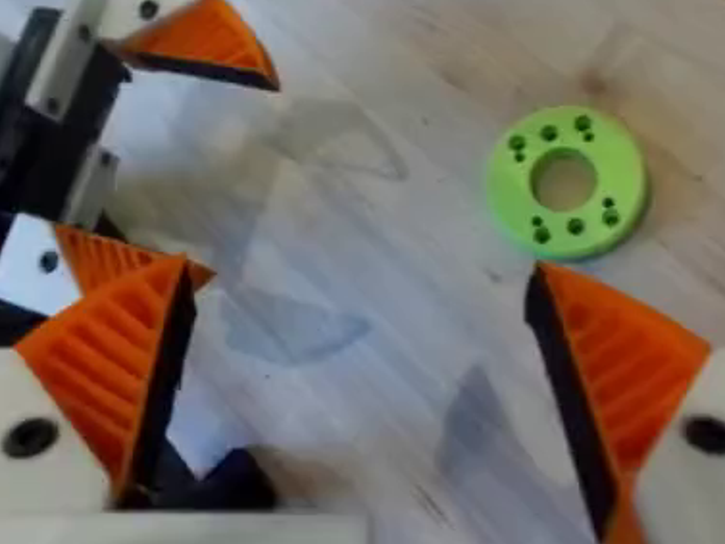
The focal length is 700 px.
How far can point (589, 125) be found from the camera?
40.8cm

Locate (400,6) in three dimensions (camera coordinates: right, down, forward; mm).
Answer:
(26, -183, 479)

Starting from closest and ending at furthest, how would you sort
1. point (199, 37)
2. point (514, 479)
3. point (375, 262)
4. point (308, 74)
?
point (199, 37) → point (514, 479) → point (375, 262) → point (308, 74)

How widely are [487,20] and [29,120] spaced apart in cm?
28.6

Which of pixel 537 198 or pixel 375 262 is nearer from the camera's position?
pixel 537 198

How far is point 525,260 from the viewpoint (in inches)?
16.60

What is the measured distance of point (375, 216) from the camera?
1.519 ft

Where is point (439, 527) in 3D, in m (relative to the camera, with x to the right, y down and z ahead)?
(0.045, 0.150, 0.417)

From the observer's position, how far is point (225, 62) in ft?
1.05

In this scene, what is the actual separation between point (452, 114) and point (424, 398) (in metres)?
0.18

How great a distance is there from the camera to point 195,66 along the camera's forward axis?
332 mm

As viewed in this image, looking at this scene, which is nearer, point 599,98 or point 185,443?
point 599,98

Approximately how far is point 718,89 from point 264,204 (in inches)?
11.58

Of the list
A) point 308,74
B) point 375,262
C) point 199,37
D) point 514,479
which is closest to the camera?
point 199,37

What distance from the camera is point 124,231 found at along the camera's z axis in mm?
541

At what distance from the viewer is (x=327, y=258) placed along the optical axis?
1.545 ft

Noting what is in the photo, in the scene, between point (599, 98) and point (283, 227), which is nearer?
point (599, 98)

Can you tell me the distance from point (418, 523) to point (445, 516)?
1.7 cm

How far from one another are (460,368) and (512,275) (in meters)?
0.06

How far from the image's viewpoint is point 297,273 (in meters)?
0.48

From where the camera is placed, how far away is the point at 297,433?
0.46m

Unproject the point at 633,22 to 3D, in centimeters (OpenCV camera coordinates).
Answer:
(16.3, -15.1, 42.0)

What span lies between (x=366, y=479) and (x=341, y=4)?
325 millimetres
